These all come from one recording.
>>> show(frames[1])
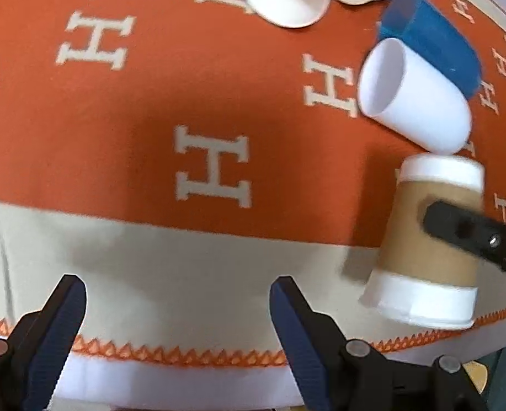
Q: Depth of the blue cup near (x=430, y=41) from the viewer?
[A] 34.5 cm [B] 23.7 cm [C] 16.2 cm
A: [B]
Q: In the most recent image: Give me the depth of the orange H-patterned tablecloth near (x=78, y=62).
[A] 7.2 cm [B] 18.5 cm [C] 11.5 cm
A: [B]
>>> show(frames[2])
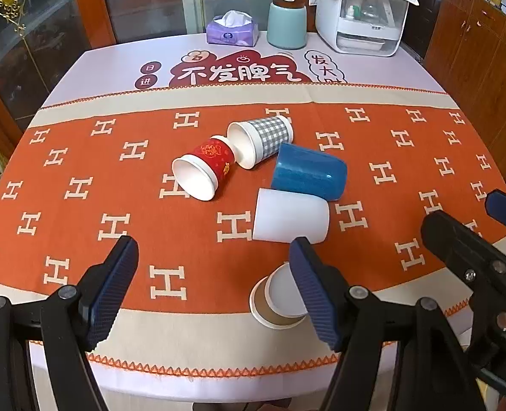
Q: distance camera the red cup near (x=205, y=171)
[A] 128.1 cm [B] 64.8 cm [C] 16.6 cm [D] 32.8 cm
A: [D]
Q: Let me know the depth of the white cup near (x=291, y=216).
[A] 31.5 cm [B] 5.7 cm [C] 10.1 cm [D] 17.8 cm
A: [A]
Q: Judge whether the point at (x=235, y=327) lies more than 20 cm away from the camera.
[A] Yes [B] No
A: [A]
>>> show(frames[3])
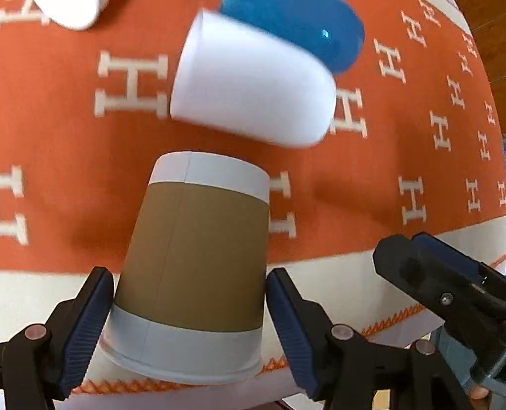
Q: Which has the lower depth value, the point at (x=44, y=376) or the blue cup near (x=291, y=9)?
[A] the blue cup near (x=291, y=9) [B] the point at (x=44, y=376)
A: [B]
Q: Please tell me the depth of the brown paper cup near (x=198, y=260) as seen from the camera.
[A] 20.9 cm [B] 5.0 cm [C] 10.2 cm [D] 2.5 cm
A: [C]
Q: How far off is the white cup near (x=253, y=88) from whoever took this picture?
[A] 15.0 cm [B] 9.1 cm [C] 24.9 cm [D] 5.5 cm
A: [A]
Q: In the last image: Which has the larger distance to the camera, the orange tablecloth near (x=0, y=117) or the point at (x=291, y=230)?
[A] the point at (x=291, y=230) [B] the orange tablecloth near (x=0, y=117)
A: [A]
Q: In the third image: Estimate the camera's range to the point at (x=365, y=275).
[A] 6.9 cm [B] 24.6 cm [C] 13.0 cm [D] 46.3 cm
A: [B]
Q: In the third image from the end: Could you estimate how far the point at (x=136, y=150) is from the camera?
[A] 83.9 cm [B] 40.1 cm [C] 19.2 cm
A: [C]
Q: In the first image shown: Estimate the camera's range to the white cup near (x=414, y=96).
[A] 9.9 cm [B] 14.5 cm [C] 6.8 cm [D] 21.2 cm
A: [D]
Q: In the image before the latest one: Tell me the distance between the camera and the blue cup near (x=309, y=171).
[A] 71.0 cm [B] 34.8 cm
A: [B]
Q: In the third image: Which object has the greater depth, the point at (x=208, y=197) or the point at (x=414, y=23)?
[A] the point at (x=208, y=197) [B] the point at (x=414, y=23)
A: [B]
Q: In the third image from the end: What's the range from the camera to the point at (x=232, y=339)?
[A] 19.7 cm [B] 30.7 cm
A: [A]
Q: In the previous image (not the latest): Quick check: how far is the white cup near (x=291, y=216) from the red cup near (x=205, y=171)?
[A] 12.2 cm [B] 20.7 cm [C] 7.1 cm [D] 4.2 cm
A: [A]
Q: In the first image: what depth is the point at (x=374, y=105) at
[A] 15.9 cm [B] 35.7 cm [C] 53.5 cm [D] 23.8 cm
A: [D]
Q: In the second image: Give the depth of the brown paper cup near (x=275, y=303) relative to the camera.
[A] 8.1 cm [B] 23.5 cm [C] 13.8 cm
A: [B]
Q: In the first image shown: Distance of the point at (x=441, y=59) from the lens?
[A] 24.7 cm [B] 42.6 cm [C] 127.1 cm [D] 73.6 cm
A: [A]
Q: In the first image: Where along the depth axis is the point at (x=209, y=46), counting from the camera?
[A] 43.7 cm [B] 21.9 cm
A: [B]
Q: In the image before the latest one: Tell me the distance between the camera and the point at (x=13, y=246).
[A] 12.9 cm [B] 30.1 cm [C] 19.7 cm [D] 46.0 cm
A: [B]
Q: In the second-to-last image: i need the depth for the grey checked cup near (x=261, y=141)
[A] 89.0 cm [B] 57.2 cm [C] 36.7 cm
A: [C]
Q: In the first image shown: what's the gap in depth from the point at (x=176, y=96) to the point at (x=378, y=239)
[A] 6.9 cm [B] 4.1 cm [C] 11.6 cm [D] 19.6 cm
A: [B]
